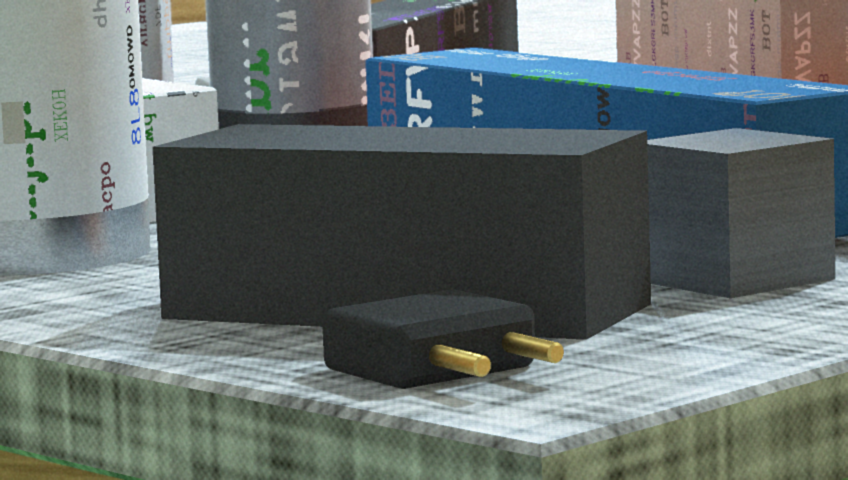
Q1. Report the depth value at the block seen at x=403, y=221. Measure in centimeters.
A1. 63 cm

Q2. The spot at pixel x=831, y=77 — depth, in centimeters?
A2. 97 cm

Q3. Determine whether the plug seen at x=432, y=338 is positioned at a distance of less than 40 cm from the camera. (Y/N)
A3. N

Q4. How far away from the viewer does the cube seen at x=741, y=211 sit, in centimeters?
A4. 66 cm

